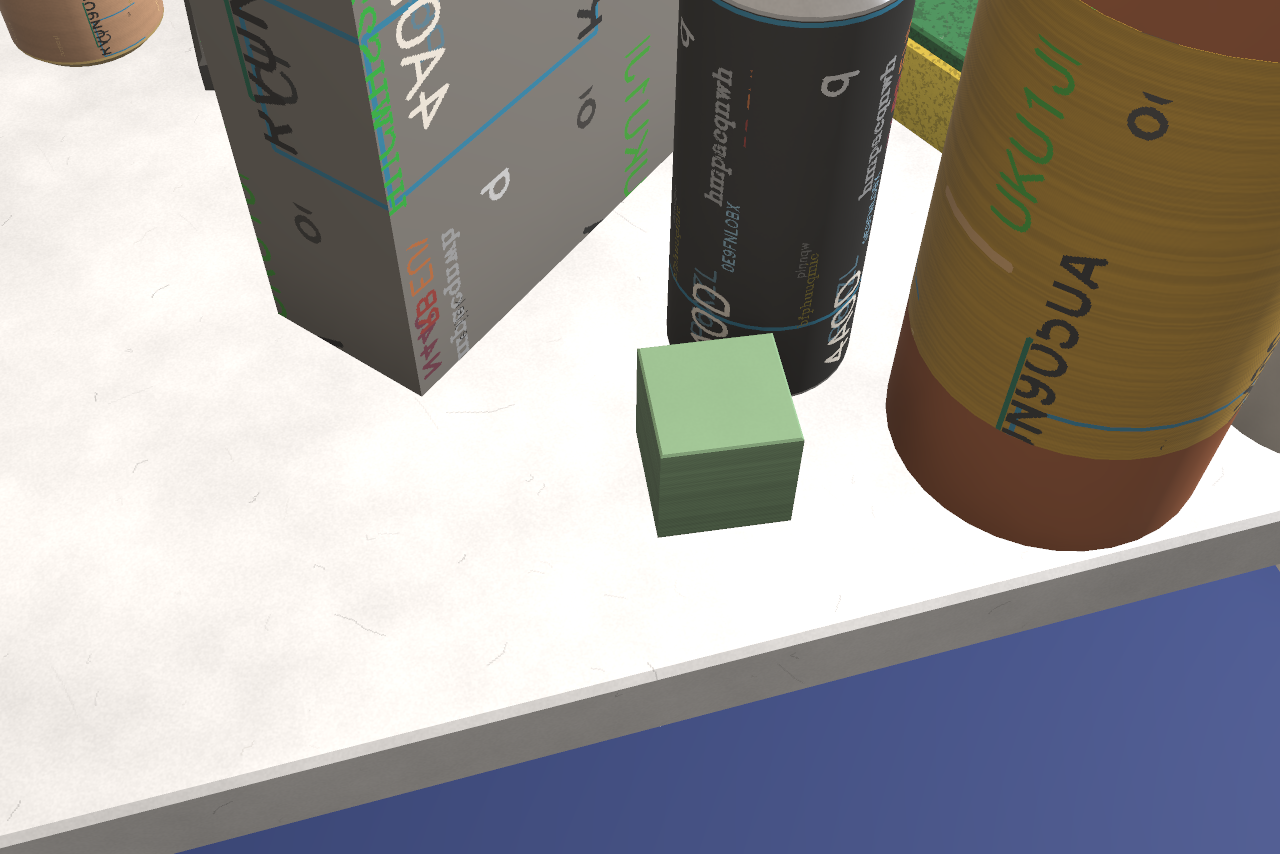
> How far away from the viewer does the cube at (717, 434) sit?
34.0 centimetres
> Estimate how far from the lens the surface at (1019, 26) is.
26.8 centimetres
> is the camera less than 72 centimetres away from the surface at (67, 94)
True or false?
True
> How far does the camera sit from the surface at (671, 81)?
43.2 centimetres
